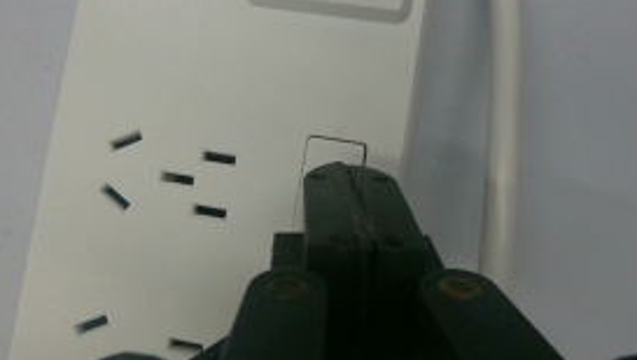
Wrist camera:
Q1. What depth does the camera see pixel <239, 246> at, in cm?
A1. 11.7 centimeters

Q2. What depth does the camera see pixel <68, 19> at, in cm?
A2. 14.9 centimeters

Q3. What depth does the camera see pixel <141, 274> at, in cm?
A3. 11.8 centimeters

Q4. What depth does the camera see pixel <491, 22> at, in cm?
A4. 12.9 centimeters

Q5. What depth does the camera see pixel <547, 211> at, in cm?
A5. 13.5 centimeters

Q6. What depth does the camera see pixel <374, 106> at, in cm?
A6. 11.7 centimeters

